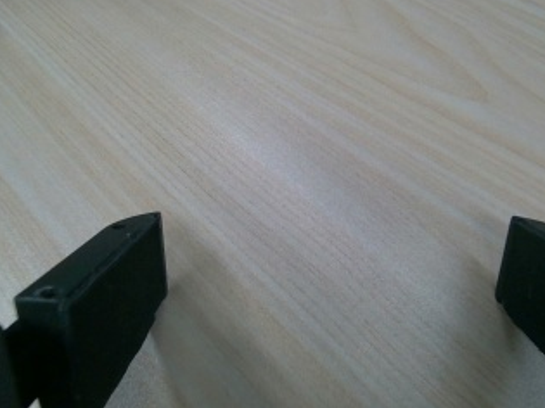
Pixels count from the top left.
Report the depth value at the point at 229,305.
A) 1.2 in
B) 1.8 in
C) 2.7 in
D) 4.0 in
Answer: D
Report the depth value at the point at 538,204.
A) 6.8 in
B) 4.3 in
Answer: B
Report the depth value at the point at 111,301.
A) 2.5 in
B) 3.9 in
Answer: A
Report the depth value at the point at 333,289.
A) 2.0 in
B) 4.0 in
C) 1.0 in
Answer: B
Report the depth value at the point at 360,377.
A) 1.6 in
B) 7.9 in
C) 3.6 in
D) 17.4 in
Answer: C
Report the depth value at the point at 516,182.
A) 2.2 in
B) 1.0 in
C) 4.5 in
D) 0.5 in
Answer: C
